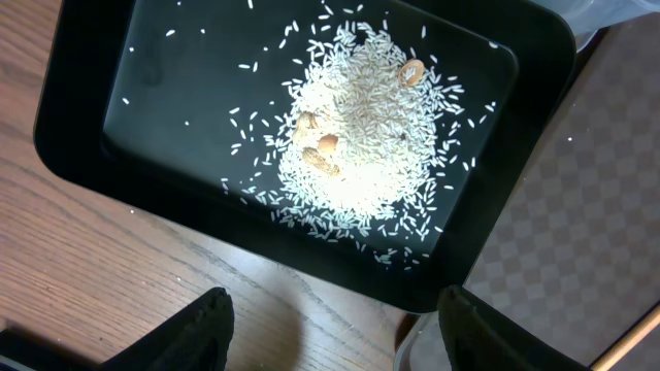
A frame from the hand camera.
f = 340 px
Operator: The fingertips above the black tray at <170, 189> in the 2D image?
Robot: no
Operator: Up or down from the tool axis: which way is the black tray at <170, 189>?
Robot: down
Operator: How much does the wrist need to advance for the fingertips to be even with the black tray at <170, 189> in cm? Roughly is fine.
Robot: 14 cm
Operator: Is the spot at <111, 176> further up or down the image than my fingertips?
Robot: up
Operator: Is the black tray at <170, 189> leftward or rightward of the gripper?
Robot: left
